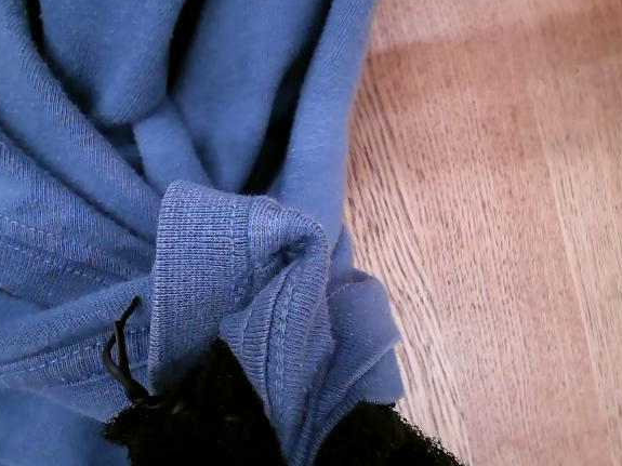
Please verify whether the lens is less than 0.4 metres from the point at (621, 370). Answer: yes
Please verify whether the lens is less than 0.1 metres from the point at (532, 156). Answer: no
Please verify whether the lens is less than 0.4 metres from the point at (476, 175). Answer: yes
